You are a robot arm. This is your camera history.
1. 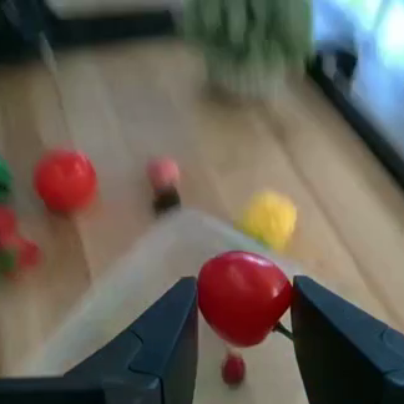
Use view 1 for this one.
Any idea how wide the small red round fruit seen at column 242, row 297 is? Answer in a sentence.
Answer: The estimated width of the small red round fruit seen at column 242, row 297 is 24 mm.
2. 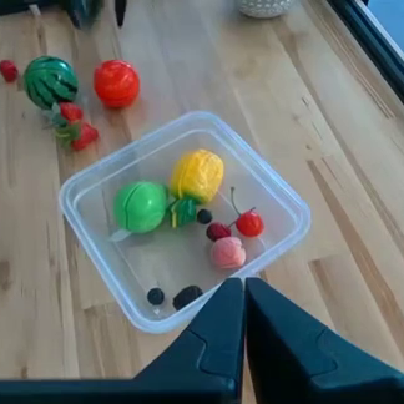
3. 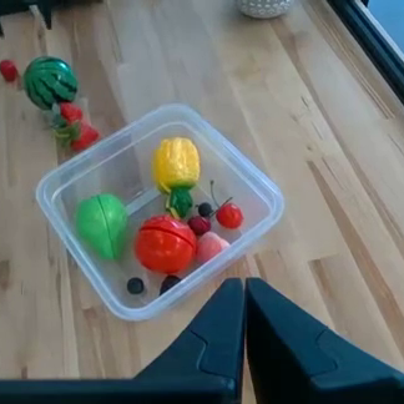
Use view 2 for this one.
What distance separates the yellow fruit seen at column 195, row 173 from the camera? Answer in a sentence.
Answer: The yellow fruit seen at column 195, row 173 has a depth from the camera of 391 mm.
